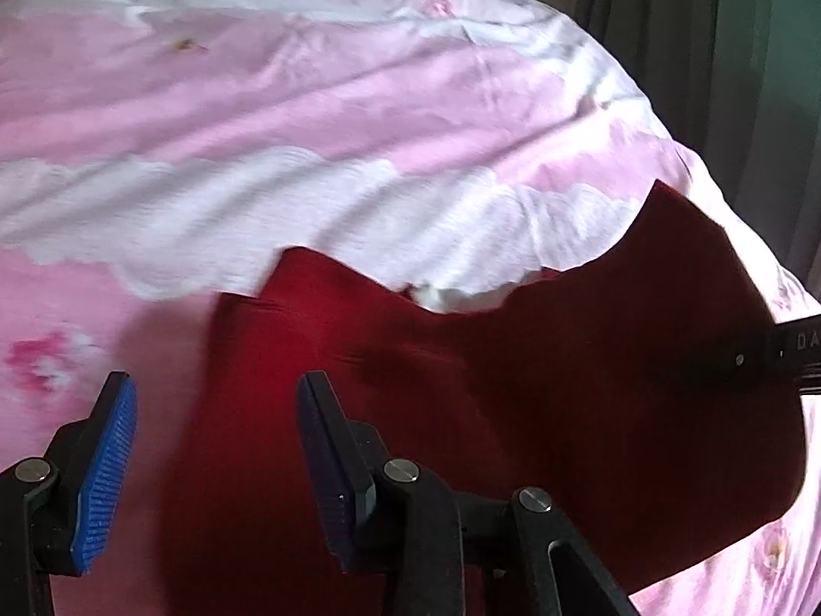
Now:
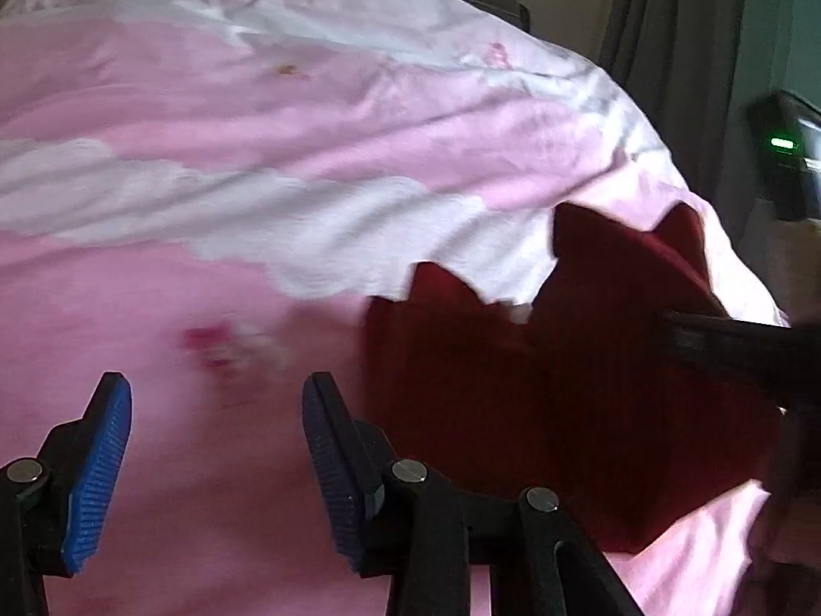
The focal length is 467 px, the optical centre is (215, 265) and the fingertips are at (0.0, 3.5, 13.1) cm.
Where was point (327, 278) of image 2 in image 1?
[179, 275]
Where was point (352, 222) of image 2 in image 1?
[216, 205]
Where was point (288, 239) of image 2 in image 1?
[134, 232]
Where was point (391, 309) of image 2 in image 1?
[236, 308]
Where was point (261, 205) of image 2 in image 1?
[118, 196]
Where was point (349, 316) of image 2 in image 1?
[198, 319]
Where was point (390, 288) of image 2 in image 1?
[251, 282]
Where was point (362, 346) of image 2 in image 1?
[206, 353]
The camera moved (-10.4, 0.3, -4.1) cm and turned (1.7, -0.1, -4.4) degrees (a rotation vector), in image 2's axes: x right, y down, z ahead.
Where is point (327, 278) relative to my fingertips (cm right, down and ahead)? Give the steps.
Match in image 1: (179, 275)
Lens distortion: small
Without the rotation = (179, 275) rotated by (-1.7, 0.1, 4.4) degrees = (179, 286)
Disparity in x = 179 - 327 = -148 px
Pixels from centre = 179 - 215 = -36 px
Depth = (focal length * move right - pixels from centre * move ahead) / disparity = (467 * (-10.4) - (-36) * (-4.1)) / (-148) = (-4856.8 - 147.6) / (-148) = -5004.4 / (-148) = 33.8 cm
Right of the camera ≈ 8.3 cm
Down from the camera ≈ 1.0 cm
Offset = (right, down, depth) - fingertips = (8.3, 1.0, 33.8) - (0.0, 3.5, 13.1) = (8.3, -2.5, 20.7) cm
If I closed now, would that point be between the fingertips? no
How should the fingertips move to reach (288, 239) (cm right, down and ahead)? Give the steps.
Match in image 1: (134, 232)
Lens distortion: small
Without the rotation = (134, 232) rotated by (-1.7, 0.1, 4.4) degrees = (137, 240)
Disparity in x = 137 - 288 = -151 px
Pixels from centre = 137 - 215 = -78 px
Depth = (focal length * move right - pixels from centre * move ahead) / disparity = (467 * (-10.4) - (-78) * (-4.1)) / (-151) = (-4856.8 - 319.8) / (-151) = -5176.6 / (-151) = 34.3 cm
Right of the camera = (x - centre x) * depth / focal length = (288 - 215) * 34.3 / 467 = 5.4 cm
Down from the camera = (y - centre y) * depth / focal length = (239 - 265) * 34.3 / 467 = -1.9 cm
Offset = (right, down, depth) - fingertips = (5.4, -1.9, 34.3) - (0.0, 3.5, 13.1) = (5.4, -5.4, 21.2) cm
If I closed now, would that point be between the fingertips? no
